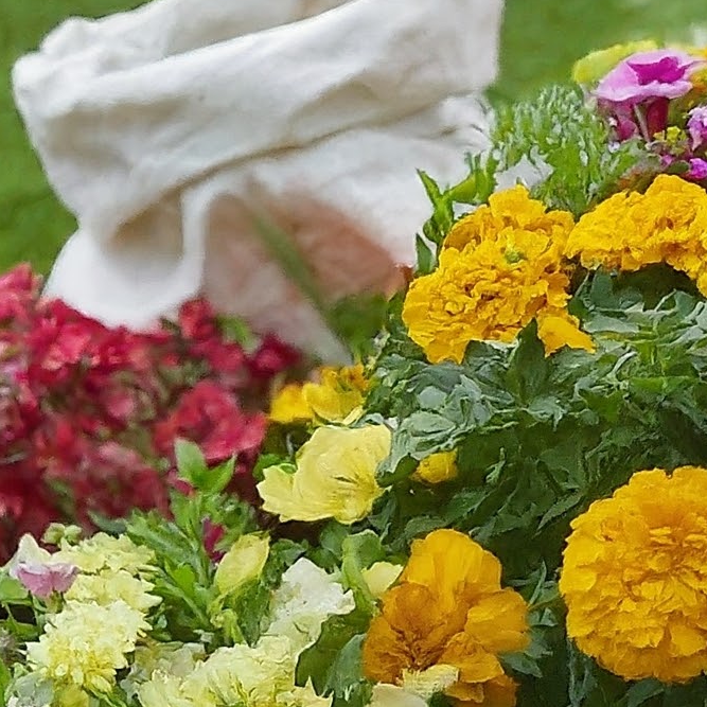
whats closer to the camera the white fabric sack or the yellow marigold flower at (669, 576)
The yellow marigold flower
